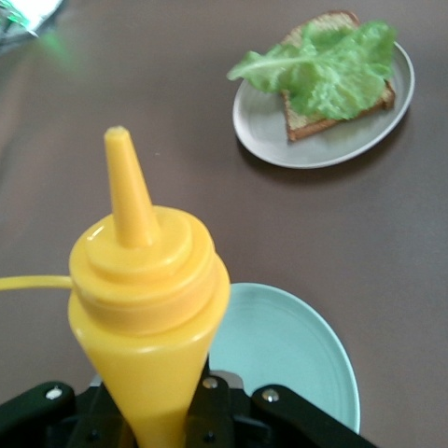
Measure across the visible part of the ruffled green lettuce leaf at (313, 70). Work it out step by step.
True size ~ 17.1 cm
Opposite edges: (229, 73), (391, 69)
Apparent size = sqrt((391 - 229)**2 + (73 - 69)**2) = 162 px
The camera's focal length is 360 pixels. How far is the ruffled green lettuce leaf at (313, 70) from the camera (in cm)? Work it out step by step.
Distance from the camera = focal length * true size / apparent size = 360 * 17.1 / 162 = 38.0 cm
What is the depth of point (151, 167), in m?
0.512
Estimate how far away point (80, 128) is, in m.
0.625
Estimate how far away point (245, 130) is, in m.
0.445
